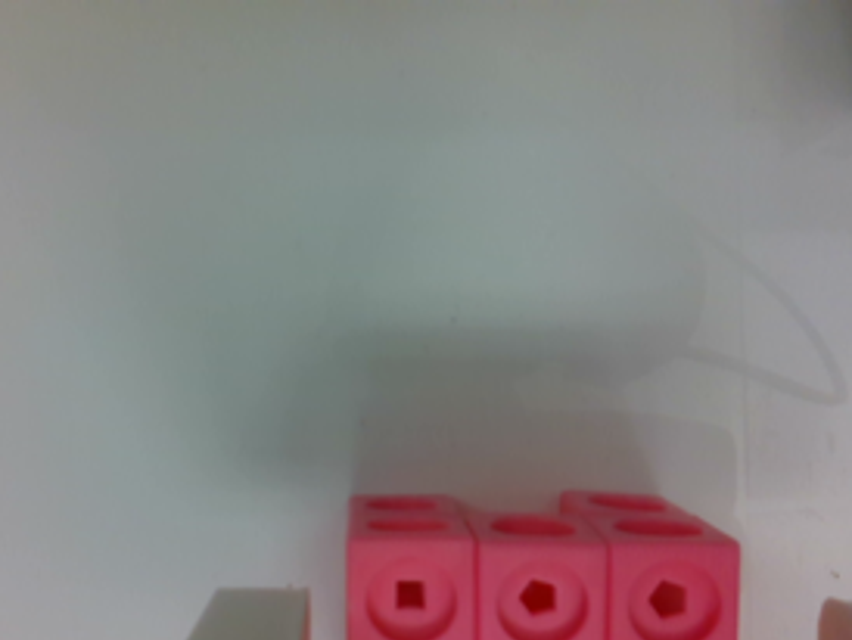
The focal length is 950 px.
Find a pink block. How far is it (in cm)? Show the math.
Position in the image: (539, 563)
Edges: (477, 590), (604, 590)
Size in pixels = 604 − 477 = 127 px
Physical size ≈ 1.9 cm
Depth = focal length × physical size ÷ size in pixels = 950 × 1.9 ÷ 127 = 14.2 cm
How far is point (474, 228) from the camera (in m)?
0.18
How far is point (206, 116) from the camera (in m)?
0.18
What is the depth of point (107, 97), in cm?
17.9
